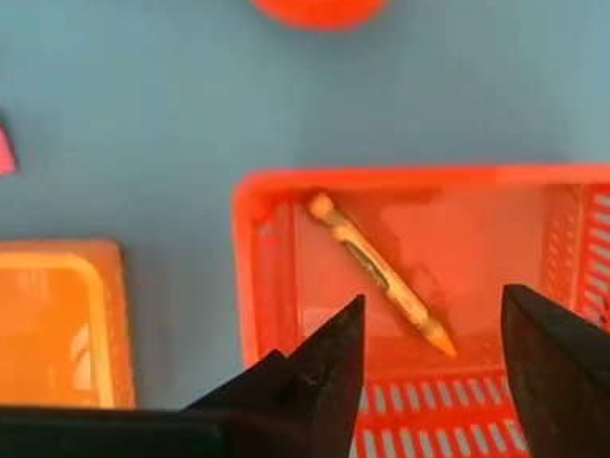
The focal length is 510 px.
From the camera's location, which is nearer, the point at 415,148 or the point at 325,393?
the point at 325,393

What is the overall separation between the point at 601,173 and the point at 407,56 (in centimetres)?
8.5

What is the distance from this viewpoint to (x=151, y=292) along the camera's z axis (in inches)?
8.47

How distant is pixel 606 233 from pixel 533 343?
0.13m

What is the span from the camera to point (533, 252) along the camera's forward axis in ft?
0.69

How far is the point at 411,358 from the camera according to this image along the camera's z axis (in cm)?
22.1

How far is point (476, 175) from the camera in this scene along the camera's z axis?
0.467ft

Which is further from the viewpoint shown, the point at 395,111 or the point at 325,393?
the point at 395,111

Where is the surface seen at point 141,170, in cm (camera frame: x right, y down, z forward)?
(-6.0, -2.2, 20.2)

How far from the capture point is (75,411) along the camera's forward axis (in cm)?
3.8

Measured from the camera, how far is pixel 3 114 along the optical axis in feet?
0.64

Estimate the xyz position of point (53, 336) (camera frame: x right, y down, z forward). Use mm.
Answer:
(-99, 43, 219)

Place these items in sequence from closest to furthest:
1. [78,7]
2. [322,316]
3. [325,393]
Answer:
1. [325,393]
2. [78,7]
3. [322,316]

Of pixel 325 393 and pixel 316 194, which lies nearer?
pixel 325 393

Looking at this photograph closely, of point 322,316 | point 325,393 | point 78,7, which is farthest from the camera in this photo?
point 322,316

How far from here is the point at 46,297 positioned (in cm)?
21.4

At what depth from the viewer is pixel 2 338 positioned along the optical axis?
0.716 feet

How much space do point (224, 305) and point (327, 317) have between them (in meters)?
0.04

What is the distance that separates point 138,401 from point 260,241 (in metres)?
0.11

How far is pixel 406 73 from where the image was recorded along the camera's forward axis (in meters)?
0.19

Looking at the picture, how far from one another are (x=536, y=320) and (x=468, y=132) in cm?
13.1

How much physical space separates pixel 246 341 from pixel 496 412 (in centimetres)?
11.1

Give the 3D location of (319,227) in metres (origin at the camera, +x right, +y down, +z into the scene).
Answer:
(0.006, -0.001, 0.207)
